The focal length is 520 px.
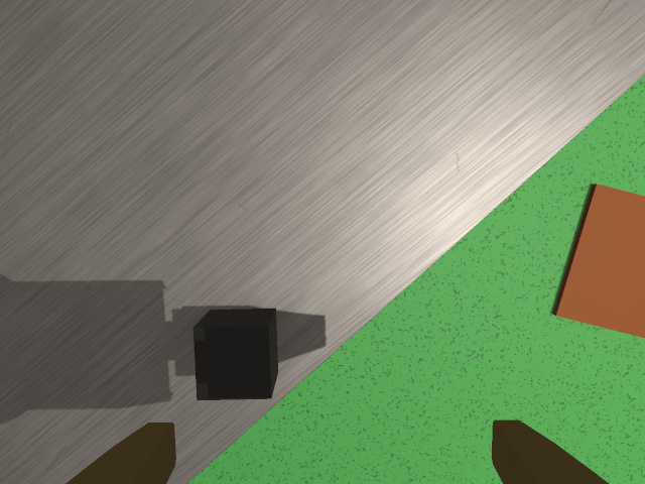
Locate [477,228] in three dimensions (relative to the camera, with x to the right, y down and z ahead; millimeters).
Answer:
(85, -7, 285)

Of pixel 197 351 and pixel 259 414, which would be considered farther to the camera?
pixel 259 414

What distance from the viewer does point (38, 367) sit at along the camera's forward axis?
295 millimetres

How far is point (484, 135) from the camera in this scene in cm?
28.0

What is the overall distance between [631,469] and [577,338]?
0.084 m

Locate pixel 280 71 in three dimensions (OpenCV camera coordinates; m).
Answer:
(-0.022, -0.091, 0.277)

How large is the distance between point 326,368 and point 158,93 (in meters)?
0.176

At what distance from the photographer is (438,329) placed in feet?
0.954

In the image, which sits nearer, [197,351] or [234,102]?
[197,351]

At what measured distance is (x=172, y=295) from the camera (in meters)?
0.290

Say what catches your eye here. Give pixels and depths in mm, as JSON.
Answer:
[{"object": "block", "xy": [236, 354], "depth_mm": 255}, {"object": "tile", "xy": [608, 264], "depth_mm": 282}]

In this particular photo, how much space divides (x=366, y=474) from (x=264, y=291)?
4.77 inches

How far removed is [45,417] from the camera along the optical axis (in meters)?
0.298

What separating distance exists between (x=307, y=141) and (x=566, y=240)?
152mm

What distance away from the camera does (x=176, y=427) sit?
29.8 cm

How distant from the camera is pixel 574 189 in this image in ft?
0.926

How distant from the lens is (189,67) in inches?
10.91
